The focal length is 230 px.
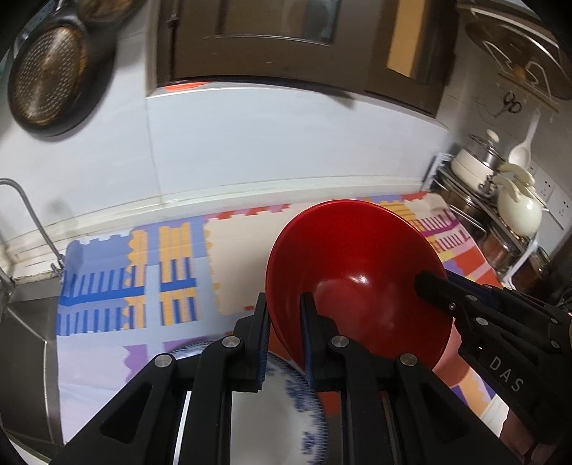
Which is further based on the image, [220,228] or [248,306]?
[220,228]

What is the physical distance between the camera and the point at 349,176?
1.599 feet

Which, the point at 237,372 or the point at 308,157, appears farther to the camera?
the point at 308,157

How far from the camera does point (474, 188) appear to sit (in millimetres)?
435

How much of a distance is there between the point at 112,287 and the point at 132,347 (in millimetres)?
111

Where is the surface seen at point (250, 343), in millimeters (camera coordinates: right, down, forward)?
(-13, 42, 76)

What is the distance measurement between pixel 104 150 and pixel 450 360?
2.102 feet

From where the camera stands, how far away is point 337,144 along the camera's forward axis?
16.35 inches

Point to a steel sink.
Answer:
[28, 344]

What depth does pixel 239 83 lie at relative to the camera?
0.292 meters

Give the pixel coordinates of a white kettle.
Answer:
(515, 205)

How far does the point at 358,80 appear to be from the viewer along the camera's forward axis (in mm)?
292

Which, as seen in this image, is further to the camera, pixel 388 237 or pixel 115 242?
pixel 115 242

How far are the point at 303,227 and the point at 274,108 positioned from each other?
27.4 centimetres

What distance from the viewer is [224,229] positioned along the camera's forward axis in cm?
38.4

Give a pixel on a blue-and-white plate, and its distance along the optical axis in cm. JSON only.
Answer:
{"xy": [288, 414], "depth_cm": 17.7}

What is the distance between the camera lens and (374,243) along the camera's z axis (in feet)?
0.475

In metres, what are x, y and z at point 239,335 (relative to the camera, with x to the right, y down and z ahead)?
(-0.019, 0.041, 0.082)

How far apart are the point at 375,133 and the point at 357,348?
470mm

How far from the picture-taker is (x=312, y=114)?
1.165 ft

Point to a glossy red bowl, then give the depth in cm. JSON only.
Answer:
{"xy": [357, 271], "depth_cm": 15.3}
